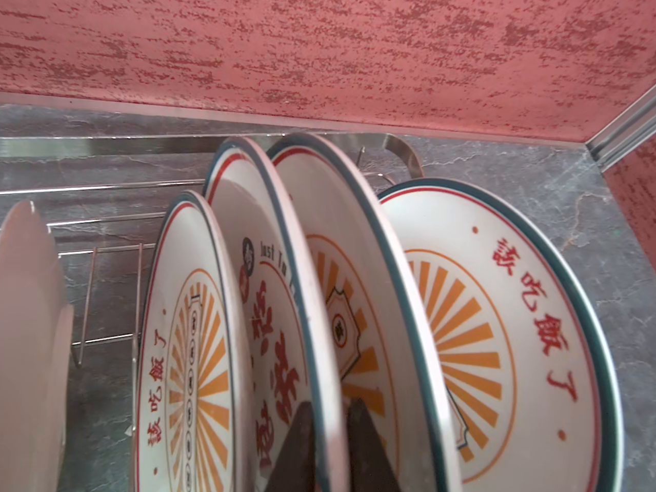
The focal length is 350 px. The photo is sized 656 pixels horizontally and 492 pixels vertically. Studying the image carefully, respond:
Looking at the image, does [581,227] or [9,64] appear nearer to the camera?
[9,64]

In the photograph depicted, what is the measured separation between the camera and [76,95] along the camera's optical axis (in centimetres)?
32.6

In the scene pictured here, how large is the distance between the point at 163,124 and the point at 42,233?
9.33 inches

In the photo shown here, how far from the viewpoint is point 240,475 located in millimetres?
98

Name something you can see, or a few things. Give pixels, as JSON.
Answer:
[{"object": "red-lettered plate", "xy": [271, 352]}, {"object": "dish rack", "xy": [53, 142]}]

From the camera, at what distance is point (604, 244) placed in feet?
1.297

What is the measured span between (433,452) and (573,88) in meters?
0.487

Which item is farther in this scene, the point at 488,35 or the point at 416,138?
the point at 416,138

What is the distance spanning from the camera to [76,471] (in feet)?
0.708

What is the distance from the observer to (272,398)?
0.416 ft

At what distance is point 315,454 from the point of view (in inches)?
3.13

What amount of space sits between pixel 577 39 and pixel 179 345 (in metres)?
0.453

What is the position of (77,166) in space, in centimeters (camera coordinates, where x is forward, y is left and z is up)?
(29.9, 22.0, 6.6)

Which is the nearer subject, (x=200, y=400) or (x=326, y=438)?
(x=326, y=438)

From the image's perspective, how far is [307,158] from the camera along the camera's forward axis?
0.408ft

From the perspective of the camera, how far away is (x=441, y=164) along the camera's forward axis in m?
0.394

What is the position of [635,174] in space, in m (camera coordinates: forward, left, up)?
(0.479, -0.428, 0.094)

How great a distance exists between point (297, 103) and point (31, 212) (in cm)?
30.0
